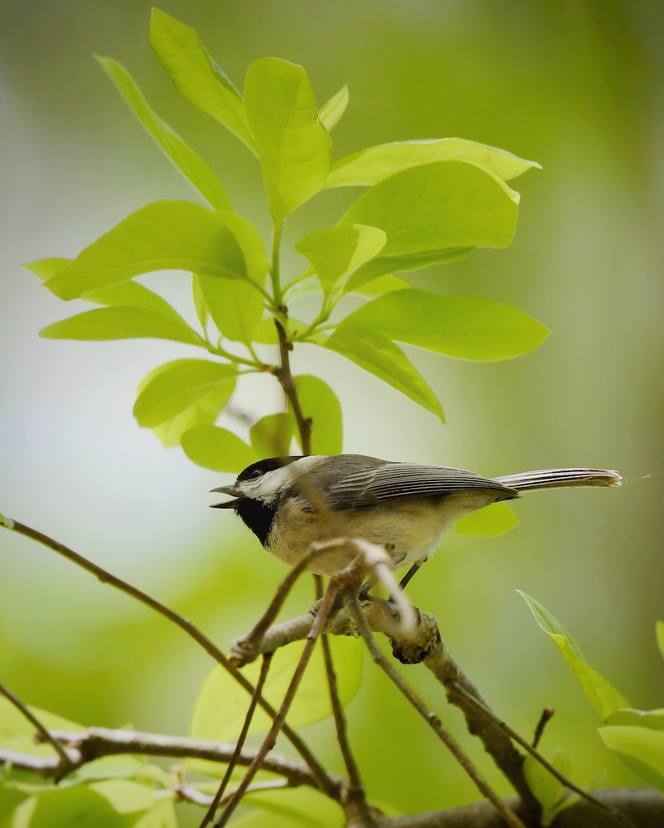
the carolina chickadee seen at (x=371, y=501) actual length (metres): 0.119
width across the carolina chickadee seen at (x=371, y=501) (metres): 0.033
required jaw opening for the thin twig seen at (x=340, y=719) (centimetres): 0.3
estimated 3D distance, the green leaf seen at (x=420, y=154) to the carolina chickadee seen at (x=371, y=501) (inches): 4.0
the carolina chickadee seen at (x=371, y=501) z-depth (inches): 11.6
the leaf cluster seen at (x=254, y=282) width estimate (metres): 0.131
